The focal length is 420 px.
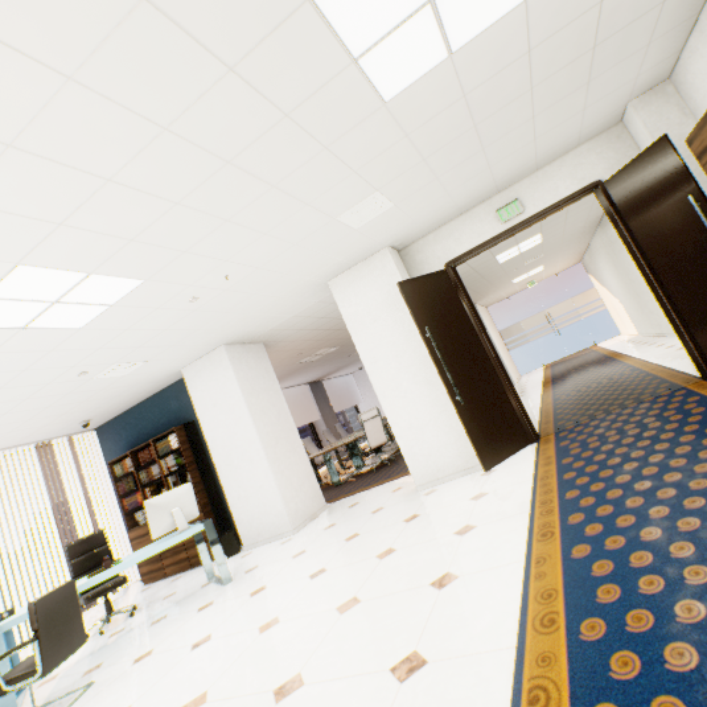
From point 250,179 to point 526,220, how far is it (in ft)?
11.7

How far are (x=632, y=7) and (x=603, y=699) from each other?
13.2 ft

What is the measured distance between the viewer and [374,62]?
2.39 m

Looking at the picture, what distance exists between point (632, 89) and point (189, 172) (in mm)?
4298

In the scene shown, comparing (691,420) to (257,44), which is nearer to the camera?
(257,44)

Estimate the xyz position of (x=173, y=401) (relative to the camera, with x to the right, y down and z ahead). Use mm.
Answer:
(-3196, 824, 7713)

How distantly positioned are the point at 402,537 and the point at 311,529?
8.04ft

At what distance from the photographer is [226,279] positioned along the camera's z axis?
14.3 feet

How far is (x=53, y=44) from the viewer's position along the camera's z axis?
1.66 metres

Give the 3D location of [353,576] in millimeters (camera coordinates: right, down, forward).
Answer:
(6, 1811, 3571)

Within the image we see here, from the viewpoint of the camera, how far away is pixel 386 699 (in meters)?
1.95

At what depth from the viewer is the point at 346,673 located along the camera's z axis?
2285 millimetres

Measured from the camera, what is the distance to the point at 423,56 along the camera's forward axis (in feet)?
8.16

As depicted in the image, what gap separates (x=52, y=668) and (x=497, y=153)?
5.93 m

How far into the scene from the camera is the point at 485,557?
9.32 ft

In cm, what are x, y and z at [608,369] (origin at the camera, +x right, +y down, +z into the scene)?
(504, 29, 822)

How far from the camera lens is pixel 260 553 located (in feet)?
19.8

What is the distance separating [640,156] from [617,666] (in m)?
4.63

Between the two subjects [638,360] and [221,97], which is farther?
[638,360]

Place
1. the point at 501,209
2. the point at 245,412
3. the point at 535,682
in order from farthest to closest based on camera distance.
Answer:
the point at 245,412
the point at 501,209
the point at 535,682

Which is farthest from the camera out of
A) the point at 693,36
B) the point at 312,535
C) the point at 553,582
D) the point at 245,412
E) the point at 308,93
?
the point at 245,412

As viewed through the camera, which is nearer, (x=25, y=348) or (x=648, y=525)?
(x=648, y=525)

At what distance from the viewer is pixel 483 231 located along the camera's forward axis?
17.4 ft
